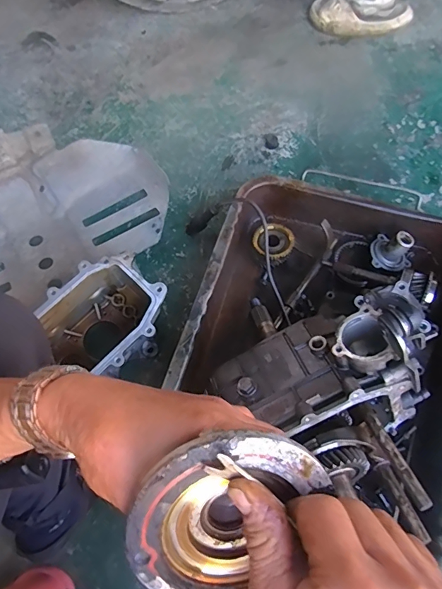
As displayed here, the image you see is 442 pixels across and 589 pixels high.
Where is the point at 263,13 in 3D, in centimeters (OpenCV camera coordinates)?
(11.5, -77.0, 112.7)

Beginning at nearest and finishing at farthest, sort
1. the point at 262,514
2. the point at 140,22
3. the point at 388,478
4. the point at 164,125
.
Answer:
1. the point at 262,514
2. the point at 388,478
3. the point at 164,125
4. the point at 140,22

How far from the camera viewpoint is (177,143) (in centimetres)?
96.5

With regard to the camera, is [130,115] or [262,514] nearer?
[262,514]

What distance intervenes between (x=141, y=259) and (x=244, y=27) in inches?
28.81

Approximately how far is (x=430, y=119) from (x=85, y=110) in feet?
2.675

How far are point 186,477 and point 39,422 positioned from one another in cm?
9.3

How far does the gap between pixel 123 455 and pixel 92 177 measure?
30.90 inches

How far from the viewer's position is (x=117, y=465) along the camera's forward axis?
21.6 centimetres

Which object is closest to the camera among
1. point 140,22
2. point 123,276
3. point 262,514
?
point 262,514

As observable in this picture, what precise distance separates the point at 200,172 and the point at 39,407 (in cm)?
76.6

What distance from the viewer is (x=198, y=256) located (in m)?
0.816

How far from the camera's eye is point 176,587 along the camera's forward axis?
0.227 m

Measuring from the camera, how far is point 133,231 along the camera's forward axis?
837 mm

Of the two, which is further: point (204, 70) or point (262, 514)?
point (204, 70)

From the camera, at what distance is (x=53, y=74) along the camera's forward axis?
1.049 metres

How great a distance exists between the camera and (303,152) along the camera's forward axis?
36.45 inches

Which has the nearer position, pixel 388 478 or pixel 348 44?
pixel 388 478

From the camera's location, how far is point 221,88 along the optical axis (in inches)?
40.10

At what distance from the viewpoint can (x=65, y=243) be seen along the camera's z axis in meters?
0.833

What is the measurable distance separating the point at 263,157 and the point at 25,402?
0.807 m

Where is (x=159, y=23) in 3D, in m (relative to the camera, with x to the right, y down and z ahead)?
(-0.166, -0.727, 1.104)

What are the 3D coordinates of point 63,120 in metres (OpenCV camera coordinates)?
(-0.380, -0.419, 0.990)
